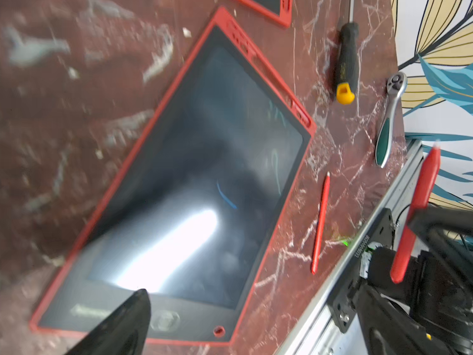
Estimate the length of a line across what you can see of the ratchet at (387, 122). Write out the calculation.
True size ≈ 14.7 cm
Endpoints: (377, 164), (400, 71)
Size in the image = √((400 − 377)² + (164 − 71)²) = 96 px
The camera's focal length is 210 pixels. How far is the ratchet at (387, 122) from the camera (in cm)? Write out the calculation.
Distance from the camera = focal length × true size ÷ size in the image = 210 × 14.7 ÷ 96 = 32.2 cm
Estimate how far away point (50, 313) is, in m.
0.12
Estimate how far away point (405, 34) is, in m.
0.41
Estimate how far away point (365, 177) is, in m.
0.33
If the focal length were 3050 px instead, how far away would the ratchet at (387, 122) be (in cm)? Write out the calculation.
Distance from the camera = focal length × true size ÷ size in the image = 3050 × 14.7 ÷ 96 = 467.0 cm
